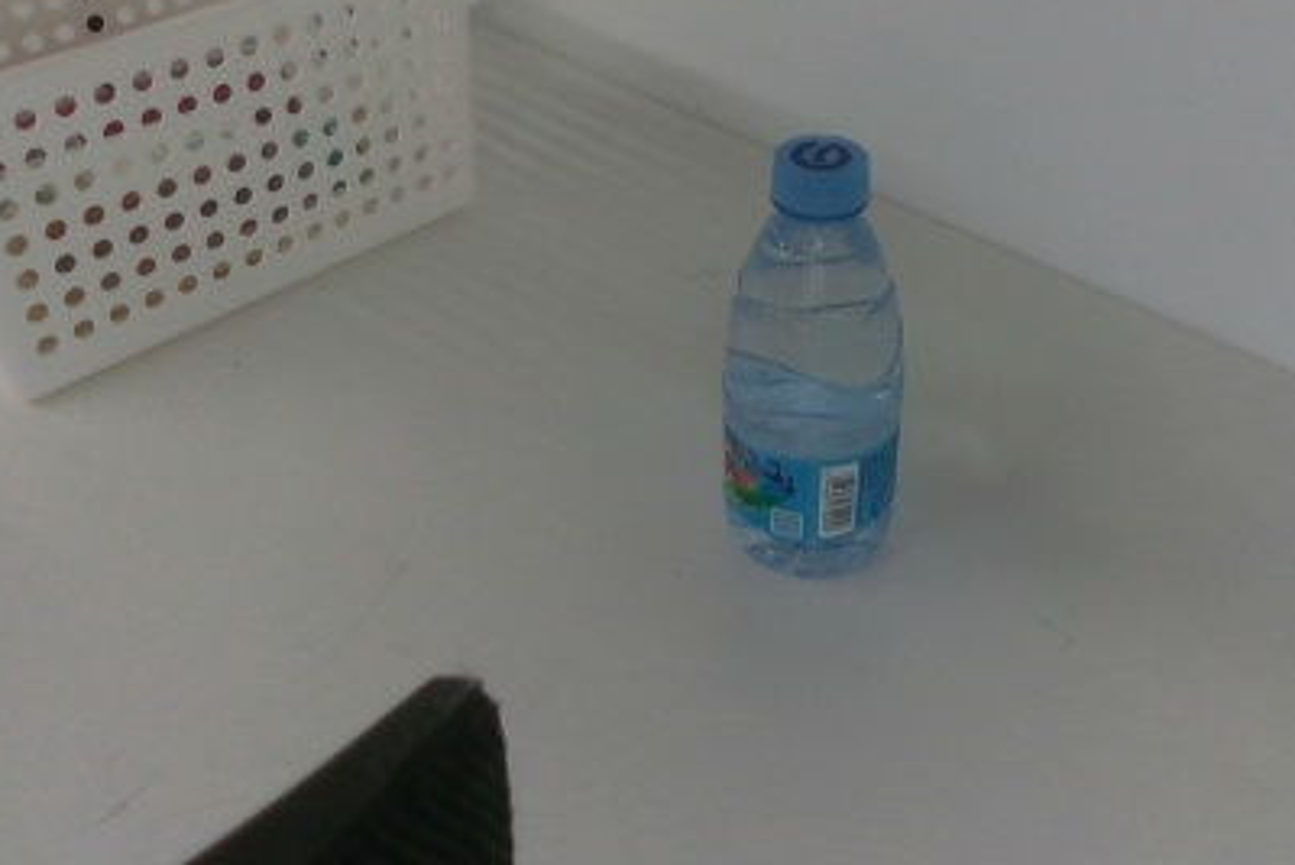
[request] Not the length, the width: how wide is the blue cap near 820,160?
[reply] 3.1 centimetres
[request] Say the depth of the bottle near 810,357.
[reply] 48.4 centimetres
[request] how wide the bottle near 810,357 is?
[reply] 6.0 centimetres
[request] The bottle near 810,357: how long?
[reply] 15.8 centimetres
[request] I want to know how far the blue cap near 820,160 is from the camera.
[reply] 47.8 centimetres
